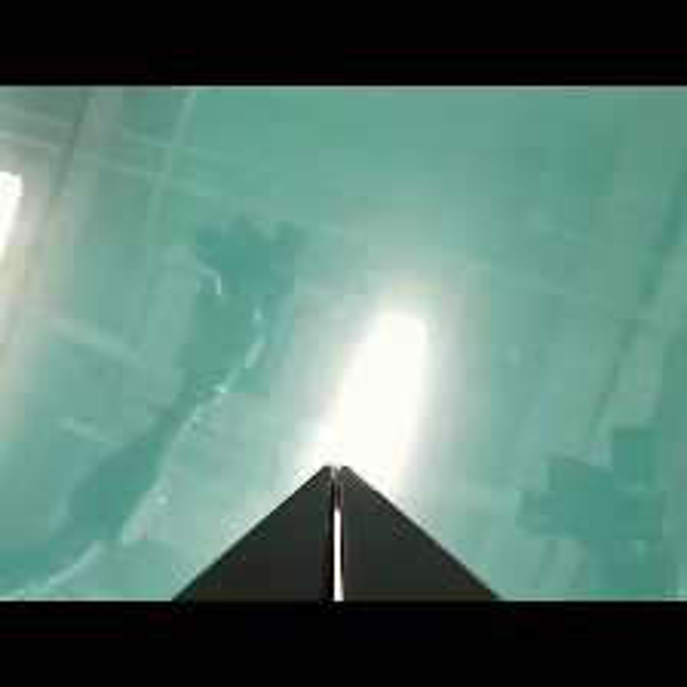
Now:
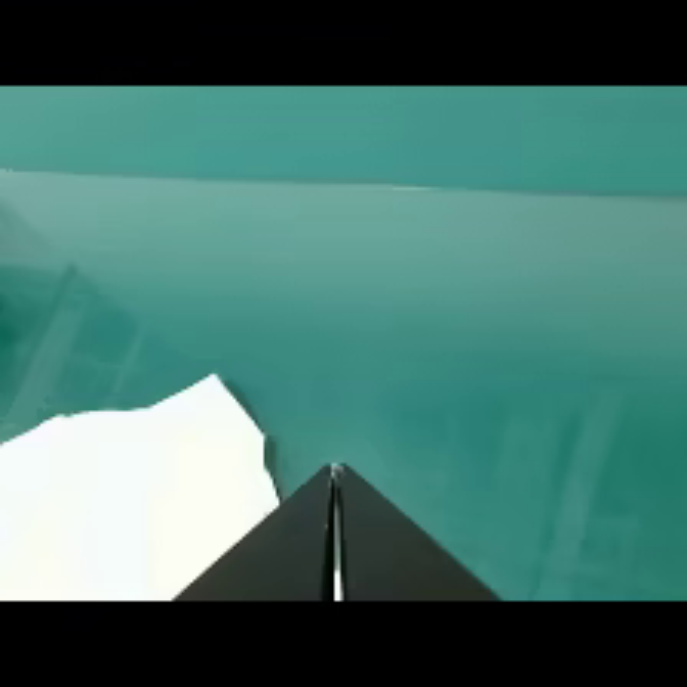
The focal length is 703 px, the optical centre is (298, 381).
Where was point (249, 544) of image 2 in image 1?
on the gripper
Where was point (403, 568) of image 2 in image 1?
on the gripper
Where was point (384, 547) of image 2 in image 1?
on the gripper
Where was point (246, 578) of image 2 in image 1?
on the gripper
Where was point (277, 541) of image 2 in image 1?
on the gripper
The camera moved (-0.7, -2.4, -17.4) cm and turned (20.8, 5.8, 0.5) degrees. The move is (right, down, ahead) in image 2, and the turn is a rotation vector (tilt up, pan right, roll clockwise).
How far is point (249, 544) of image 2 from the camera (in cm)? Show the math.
Same point in image 1: it moves with the camera, so can't triangulate
Depth by eye ≈ 12.3 cm
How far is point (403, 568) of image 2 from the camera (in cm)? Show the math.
Same point in image 1: it moves with the camera, so can't triangulate
Depth by eye ≈ 11.3 cm
